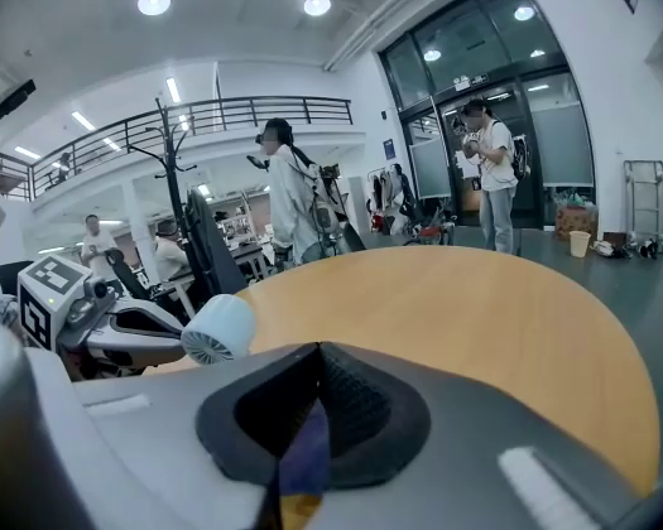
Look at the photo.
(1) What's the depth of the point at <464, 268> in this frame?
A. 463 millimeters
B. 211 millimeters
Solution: A.
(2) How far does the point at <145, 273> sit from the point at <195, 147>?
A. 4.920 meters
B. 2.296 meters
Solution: B.
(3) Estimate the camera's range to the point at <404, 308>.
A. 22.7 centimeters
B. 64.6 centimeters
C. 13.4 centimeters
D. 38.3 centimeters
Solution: D.
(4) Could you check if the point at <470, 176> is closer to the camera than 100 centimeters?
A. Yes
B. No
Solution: B.
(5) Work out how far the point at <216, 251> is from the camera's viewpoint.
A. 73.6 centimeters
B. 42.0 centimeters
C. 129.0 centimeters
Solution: A.
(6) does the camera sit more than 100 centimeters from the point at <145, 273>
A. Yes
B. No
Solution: A.
